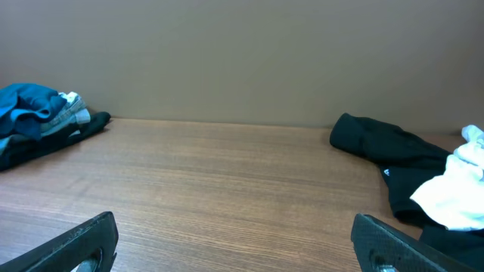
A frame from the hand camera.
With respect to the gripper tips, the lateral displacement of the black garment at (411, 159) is 10.9 in right.
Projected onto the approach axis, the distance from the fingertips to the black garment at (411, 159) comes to 10.8 in.
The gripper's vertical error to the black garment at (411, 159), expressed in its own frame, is 5.1 in down.
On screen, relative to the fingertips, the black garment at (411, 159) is higher.
